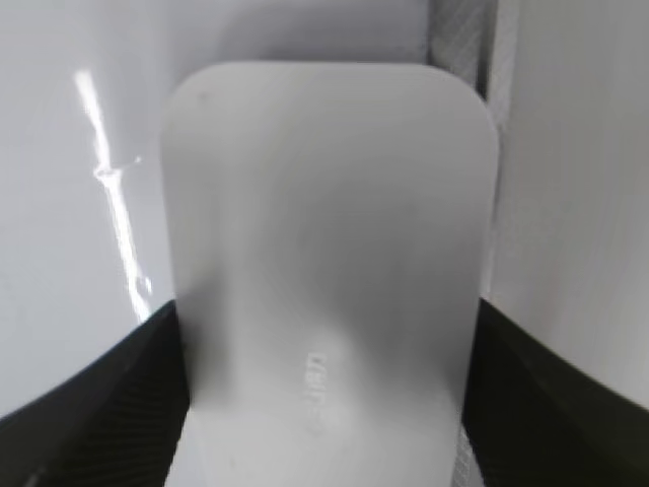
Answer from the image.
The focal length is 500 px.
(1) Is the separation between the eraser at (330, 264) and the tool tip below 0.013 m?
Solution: No
